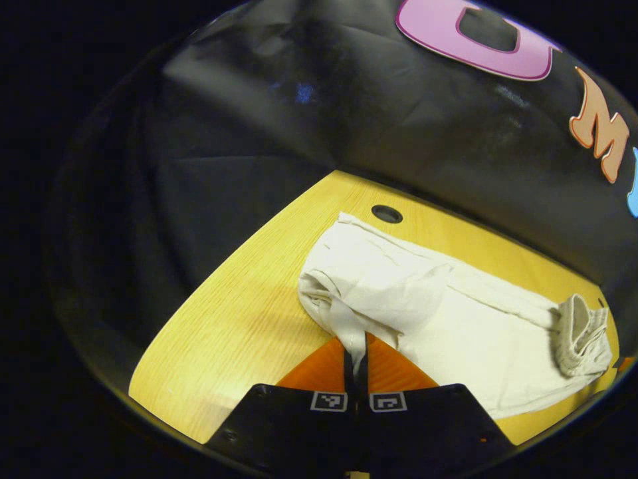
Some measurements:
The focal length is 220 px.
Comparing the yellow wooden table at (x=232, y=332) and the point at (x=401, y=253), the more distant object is the point at (x=401, y=253).
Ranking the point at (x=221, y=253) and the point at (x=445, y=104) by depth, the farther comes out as the point at (x=221, y=253).
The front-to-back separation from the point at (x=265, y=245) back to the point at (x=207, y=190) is 19.5cm.
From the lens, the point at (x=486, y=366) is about 11.5cm away.
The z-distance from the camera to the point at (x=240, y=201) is 43.9cm.
